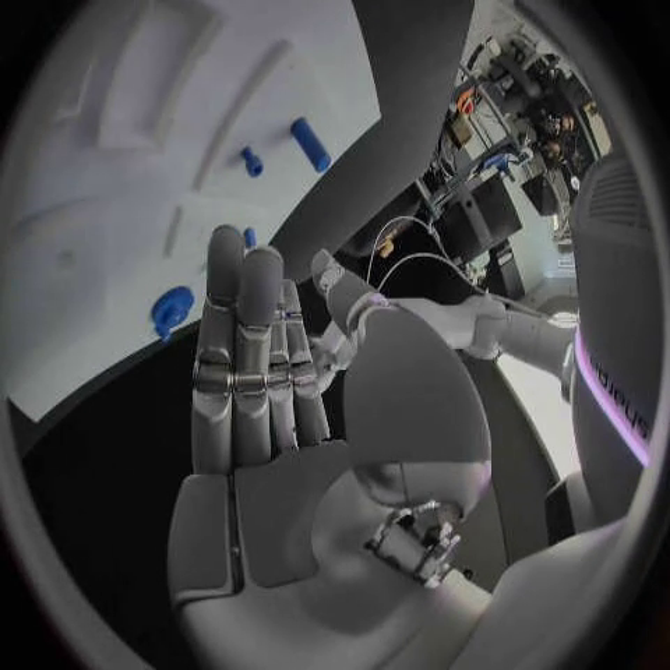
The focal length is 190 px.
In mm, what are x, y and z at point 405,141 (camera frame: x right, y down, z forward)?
(141, -285, 260)

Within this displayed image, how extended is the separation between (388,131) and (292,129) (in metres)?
0.186

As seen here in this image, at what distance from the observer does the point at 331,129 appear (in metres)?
0.150

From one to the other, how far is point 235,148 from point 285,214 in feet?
0.477

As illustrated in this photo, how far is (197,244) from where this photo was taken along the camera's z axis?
6.24 inches

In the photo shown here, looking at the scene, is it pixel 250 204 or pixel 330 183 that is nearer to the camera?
pixel 250 204

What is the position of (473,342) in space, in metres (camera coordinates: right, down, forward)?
(0.313, 0.015, 0.335)

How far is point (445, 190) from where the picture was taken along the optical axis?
33.90 inches

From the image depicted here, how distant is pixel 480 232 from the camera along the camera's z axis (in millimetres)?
838

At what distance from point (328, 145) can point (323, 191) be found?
0.096m

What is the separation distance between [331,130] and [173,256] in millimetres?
191

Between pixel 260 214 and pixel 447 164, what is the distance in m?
2.452

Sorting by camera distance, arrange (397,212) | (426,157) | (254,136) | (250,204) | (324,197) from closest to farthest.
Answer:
(254,136) < (250,204) < (324,197) < (426,157) < (397,212)

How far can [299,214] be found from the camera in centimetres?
27.9

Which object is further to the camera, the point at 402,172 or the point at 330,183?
the point at 402,172

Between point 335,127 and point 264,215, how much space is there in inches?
4.71

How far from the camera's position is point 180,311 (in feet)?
0.647

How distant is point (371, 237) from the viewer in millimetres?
1329

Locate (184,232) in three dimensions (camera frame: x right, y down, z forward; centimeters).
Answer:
(-13.2, -7.5, 13.3)

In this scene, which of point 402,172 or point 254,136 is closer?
point 254,136

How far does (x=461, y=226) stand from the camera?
930 mm

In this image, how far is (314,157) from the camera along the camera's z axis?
121 mm

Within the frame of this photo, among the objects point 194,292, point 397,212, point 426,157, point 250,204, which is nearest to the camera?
point 250,204
